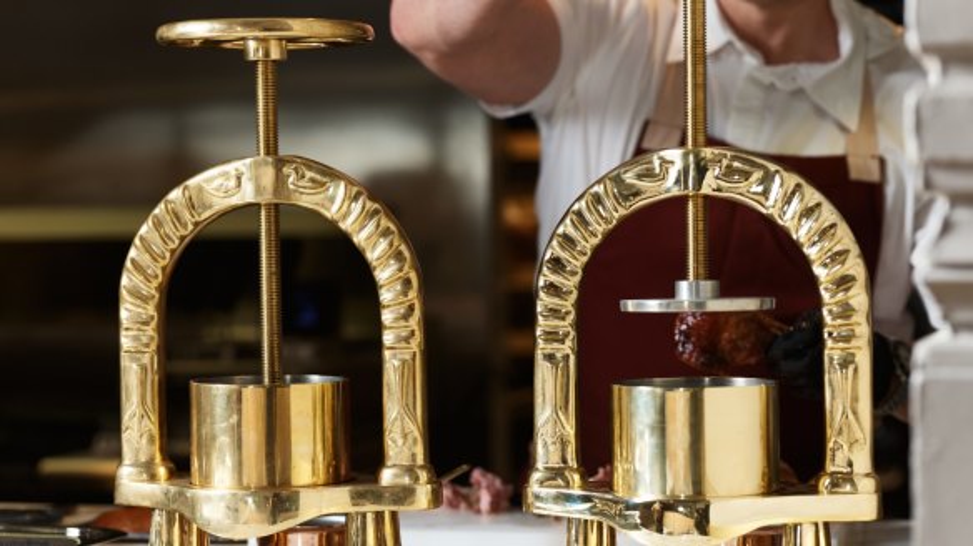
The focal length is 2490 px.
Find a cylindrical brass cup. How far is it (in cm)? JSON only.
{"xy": [693, 438], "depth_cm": 193.1}
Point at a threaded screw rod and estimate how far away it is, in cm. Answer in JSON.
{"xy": [267, 228], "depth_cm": 208.0}
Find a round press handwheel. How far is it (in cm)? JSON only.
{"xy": [264, 32], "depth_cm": 204.3}
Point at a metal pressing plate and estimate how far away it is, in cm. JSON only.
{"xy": [697, 300], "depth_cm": 196.8}
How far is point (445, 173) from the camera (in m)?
3.47
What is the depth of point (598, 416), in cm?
306.5
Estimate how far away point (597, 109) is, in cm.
317.0
